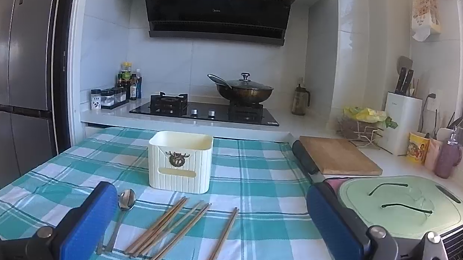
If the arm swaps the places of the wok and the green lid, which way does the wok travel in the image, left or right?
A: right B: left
A: right
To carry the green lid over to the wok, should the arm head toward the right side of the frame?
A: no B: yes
A: no
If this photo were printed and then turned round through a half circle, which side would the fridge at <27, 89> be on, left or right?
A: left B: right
B: right
